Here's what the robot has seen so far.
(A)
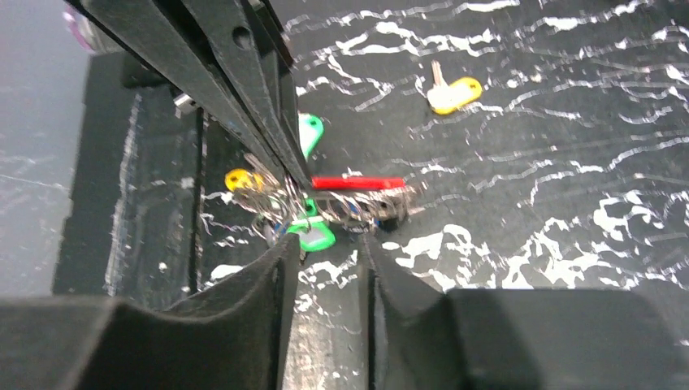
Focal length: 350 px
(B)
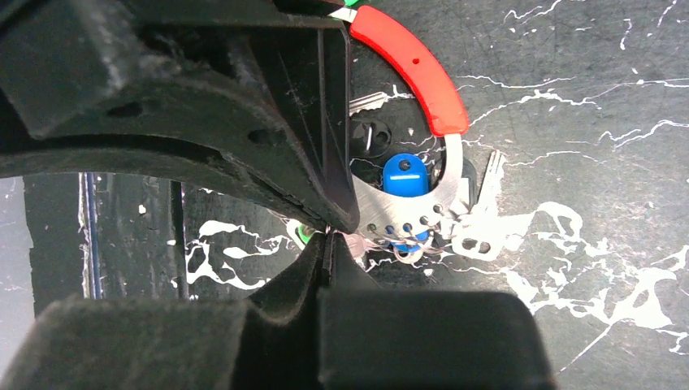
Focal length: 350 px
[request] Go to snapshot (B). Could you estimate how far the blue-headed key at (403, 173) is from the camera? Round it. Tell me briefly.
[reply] The camera is 17cm from the blue-headed key at (403, 173).
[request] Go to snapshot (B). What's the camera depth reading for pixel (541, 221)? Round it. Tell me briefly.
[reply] Roughly 17cm.
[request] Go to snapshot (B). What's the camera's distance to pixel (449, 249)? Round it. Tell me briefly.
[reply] Pixel (449, 249) sits about 18cm away.
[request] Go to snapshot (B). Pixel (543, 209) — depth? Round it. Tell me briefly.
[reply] About 17cm from the camera.
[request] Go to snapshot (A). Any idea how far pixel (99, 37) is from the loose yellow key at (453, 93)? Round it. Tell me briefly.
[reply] I'd say 39cm.
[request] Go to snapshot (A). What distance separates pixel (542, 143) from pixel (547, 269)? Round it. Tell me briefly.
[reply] 10cm or so.
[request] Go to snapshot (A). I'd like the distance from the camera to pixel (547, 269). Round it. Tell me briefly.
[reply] Maybe 25cm.
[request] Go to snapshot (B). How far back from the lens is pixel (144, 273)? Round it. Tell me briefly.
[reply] 23cm from the camera.
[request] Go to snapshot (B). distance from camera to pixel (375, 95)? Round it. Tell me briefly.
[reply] About 18cm from the camera.
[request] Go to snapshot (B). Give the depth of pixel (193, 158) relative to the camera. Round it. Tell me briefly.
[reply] 9cm, roughly.
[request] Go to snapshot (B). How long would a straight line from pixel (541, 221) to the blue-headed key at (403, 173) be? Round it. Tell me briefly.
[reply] About 7cm.
